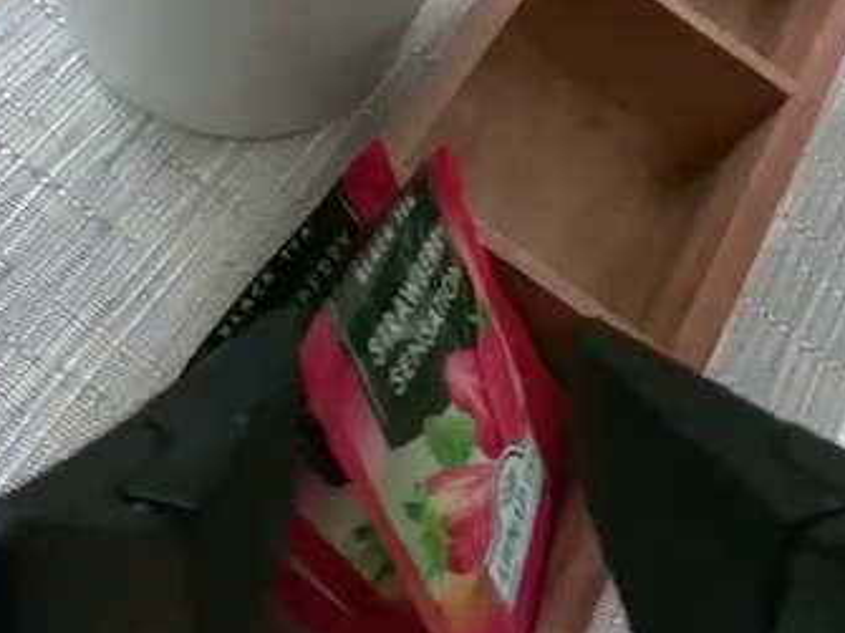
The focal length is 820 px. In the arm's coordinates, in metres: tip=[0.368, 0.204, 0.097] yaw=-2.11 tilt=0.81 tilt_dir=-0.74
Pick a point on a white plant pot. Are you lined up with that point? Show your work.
White plant pot: pixel (238, 26)
Where the gripper would land, going straight down: (419, 387)
Offset right in the picture ≈ -0.032 m
Offset up in the picture ≈ 0.071 m
Picture right, in the arm's axes = (cos(yaw), sin(yaw)) = (cos(-2.11), sin(-2.11)) = (-0.513, -0.858)
Picture up, in the arm's axes = (-sin(yaw), cos(yaw)) = (0.858, -0.513)
Move = offset right · picture right + offset up · picture up = -0.032 · (-0.513, -0.858) + 0.071 · (0.858, -0.513) = (0.077, -0.009) m
New position = tip + move = (0.368, 0.204) + (0.077, -0.009) = (0.445, 0.195) m
Length of the move = √(0.077² + (-0.009)²) = 0.078 m
Lined up (within 0.02 m)? 0.078 ≥ 0.02, so no
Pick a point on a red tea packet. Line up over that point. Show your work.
Red tea packet: pixel (430, 394)
Where the gripper would land, going straight down: (419, 387)
Offset right in the picture ≈ 0.003 m
Offset up in the picture ≈ -0.001 m
Picture right, in the arm's axes = (cos(yaw), sin(yaw)) = (cos(-2.11), sin(-2.11)) = (-0.513, -0.858)
Picture up, in the arm's axes = (-sin(yaw), cos(yaw)) = (0.858, -0.513)
Move = offset right · picture right + offset up · picture up = 0.003 · (-0.513, -0.858) + (-0.001) · (0.858, -0.513) = (-0.002, -0.002) m
New position = tip + move = (0.368, 0.204) + (-0.002, -0.002) = (0.366, 0.202) m
Length of the move = √((-0.002)² + (-0.002)²) = 0.003 m
Lined up before the move (within 0.02 m)? 0.003 < 0.02, so yes
